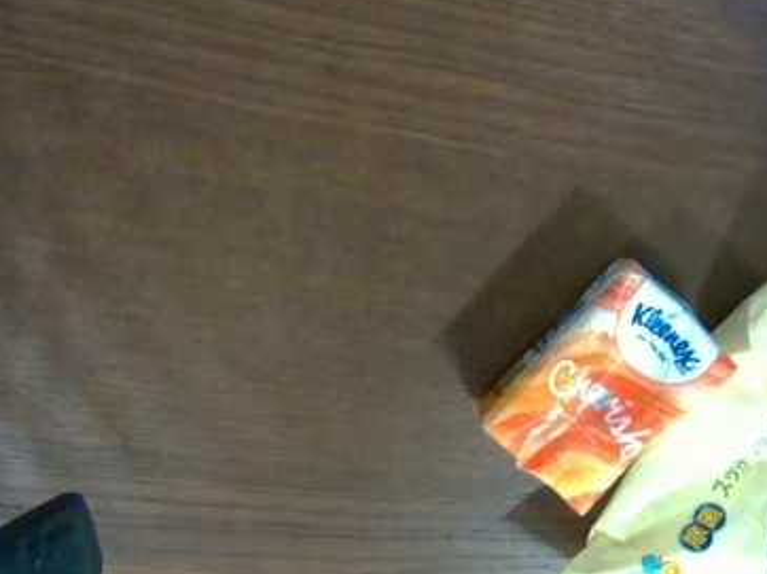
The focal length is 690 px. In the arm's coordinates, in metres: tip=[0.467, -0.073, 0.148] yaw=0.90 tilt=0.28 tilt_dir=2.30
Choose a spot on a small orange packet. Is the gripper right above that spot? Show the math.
Small orange packet: at (577, 407)
Going straight down, the gripper lands at: (416, 300)
Gap right in the image ~ 0.053 m
Gap up in the image ~ -0.030 m
Image right, in the arm's axes = (cos(yaw), sin(yaw)) = (cos(0.90), sin(0.90)) = (0.622, 0.783)
Image up, in the arm's axes = (-sin(yaw), cos(yaw)) = (-0.783, 0.622)
Move = gap right * image right + gap up * image up = 0.053 * (0.622, 0.783) + (-0.030) * (-0.783, 0.622) = (0.056, 0.023) m
Target = tip + move = (0.467, -0.073) + (0.056, 0.023) = (0.523, -0.050) m
Distance to move = sqrt(0.056**2 + 0.023**2) = 0.061 m
Lined up (within 0.02 m)? 0.061 >= 0.02, so no
